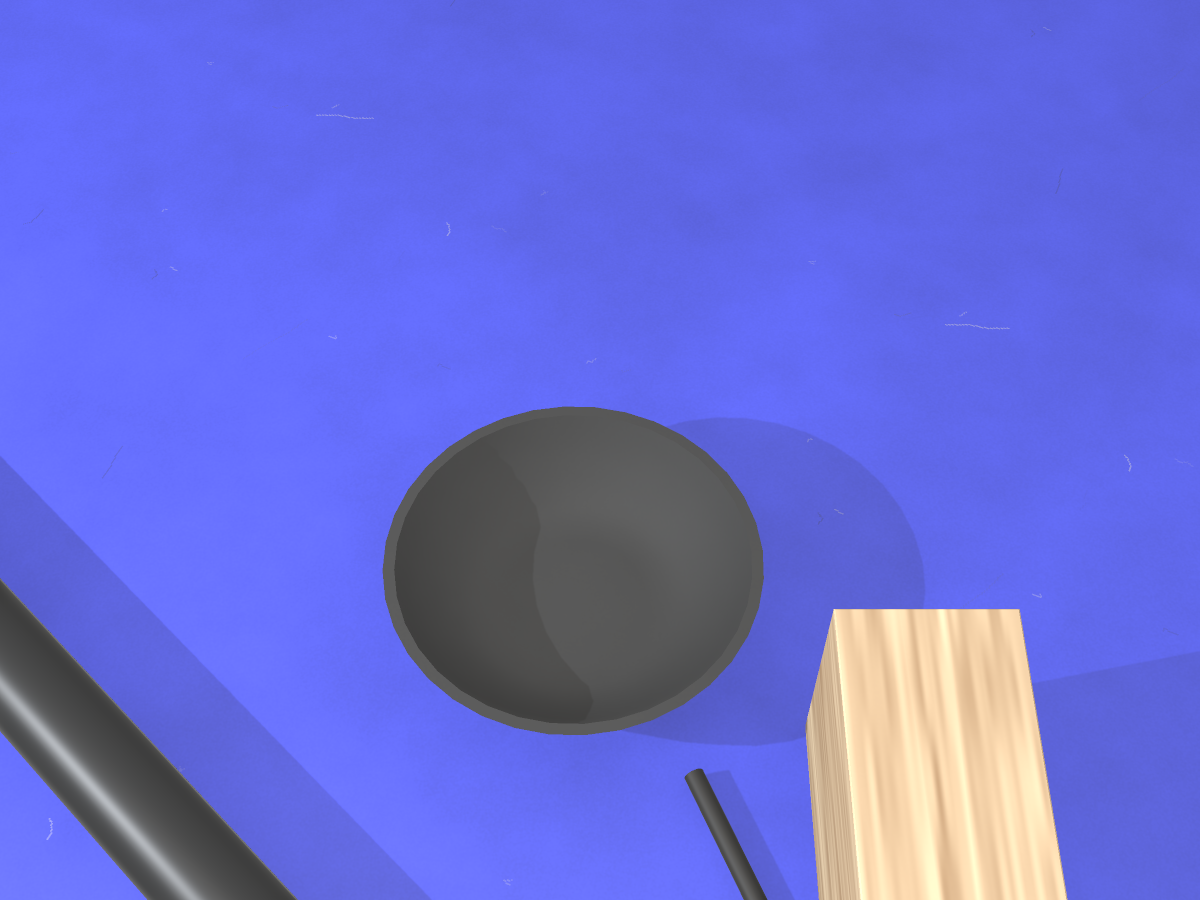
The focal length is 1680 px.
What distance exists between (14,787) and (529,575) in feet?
0.466

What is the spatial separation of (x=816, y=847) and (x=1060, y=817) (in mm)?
63

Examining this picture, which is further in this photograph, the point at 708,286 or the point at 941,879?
the point at 708,286

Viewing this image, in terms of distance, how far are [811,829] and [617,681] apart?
0.062 meters

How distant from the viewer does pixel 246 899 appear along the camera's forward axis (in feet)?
1.250

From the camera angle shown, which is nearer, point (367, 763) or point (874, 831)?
point (874, 831)

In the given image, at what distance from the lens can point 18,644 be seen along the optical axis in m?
0.418

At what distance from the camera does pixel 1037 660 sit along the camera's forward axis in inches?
17.51

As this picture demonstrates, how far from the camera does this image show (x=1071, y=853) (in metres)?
0.414

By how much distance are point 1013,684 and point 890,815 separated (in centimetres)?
4.3

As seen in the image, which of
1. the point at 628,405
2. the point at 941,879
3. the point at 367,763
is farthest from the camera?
the point at 628,405

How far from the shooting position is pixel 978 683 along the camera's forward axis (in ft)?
1.218

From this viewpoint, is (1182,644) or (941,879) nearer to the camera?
(941,879)

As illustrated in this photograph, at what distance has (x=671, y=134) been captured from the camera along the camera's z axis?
0.555 meters

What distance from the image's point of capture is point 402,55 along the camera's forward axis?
0.576 meters

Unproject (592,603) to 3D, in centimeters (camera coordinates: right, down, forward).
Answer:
(-0.2, 4.1, 44.9)

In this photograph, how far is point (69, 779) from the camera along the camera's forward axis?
0.401 metres

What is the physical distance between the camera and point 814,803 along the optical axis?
0.415m

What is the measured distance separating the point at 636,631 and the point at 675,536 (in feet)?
0.097

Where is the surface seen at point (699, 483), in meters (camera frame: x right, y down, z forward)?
(0.027, 0.009, 0.452)

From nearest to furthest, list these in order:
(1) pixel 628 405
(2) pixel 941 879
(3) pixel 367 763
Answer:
(2) pixel 941 879
(3) pixel 367 763
(1) pixel 628 405

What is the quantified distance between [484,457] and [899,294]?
14.6cm

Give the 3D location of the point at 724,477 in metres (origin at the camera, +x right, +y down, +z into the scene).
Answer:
(0.033, 0.007, 0.446)
